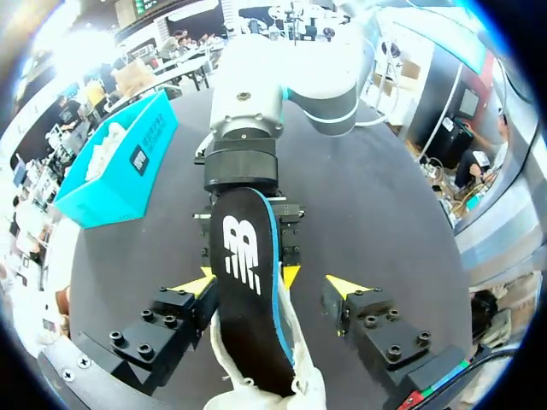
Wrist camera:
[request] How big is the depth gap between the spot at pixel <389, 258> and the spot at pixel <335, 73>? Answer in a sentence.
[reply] The spot at pixel <389, 258> sits 7.0 cm further back.
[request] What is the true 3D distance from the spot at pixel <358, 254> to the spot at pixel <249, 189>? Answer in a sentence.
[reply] I get 20.4 cm.
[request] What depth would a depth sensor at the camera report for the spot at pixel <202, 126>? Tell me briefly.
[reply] Roughly 46.2 cm from the viewpoint.
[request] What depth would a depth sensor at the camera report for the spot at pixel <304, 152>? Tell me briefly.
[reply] 36.7 cm from the camera.
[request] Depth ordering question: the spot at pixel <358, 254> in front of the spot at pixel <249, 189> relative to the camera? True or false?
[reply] false
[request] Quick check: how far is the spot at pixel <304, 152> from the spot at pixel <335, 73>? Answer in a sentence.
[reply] The distance is about 20.6 cm.
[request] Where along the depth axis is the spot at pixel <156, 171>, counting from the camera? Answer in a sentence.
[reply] Its depth is about 37.6 cm.
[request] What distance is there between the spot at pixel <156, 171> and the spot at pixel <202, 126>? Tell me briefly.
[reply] Best guess: 18.9 cm.
